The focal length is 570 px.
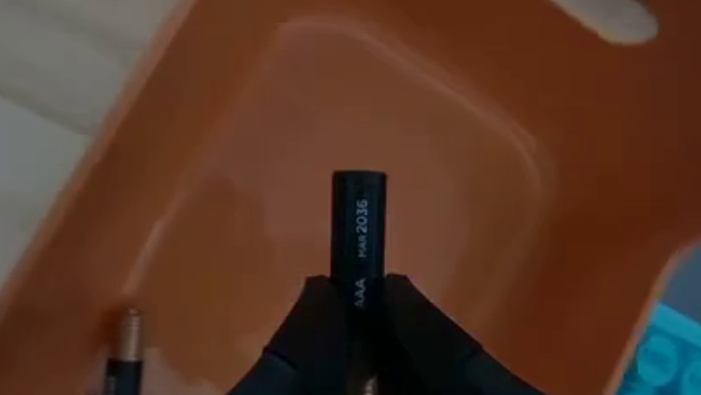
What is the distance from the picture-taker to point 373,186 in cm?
10.3

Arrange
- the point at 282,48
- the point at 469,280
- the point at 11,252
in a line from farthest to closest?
the point at 469,280, the point at 282,48, the point at 11,252

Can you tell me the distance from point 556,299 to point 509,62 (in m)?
0.075

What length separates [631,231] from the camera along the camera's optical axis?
0.573 ft

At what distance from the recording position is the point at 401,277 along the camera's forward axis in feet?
0.342

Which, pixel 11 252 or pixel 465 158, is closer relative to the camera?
pixel 11 252

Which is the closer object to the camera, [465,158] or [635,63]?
[635,63]

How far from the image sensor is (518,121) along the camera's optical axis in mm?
197

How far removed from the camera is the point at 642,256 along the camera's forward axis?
0.168 metres

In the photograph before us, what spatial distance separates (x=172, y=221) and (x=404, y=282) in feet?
0.298

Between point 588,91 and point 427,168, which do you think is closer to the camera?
point 588,91

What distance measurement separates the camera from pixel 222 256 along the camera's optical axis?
17.2 centimetres

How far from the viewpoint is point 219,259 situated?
0.563 feet

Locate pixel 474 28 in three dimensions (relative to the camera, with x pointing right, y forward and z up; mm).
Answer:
(36, 171, 49)

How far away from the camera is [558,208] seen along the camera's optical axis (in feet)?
0.660

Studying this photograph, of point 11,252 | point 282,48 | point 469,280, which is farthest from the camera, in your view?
point 469,280

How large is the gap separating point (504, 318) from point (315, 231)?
0.071 m

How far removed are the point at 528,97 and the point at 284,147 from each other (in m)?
0.079

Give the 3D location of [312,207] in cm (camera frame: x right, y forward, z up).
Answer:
(-1.3, 18.1, -0.3)

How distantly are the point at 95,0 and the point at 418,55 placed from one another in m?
0.102

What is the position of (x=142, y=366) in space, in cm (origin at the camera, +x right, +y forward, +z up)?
(-6.2, 16.3, -5.0)

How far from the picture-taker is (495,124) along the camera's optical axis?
0.199m
